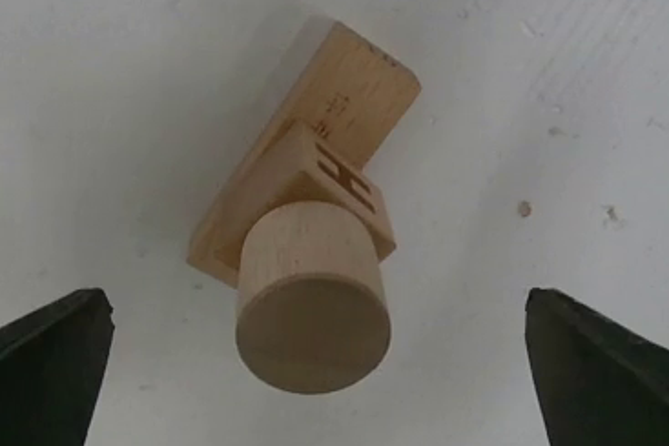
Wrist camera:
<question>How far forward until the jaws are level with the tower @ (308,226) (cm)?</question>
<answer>1.0 centimetres</answer>
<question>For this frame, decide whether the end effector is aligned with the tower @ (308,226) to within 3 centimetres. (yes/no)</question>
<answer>yes</answer>
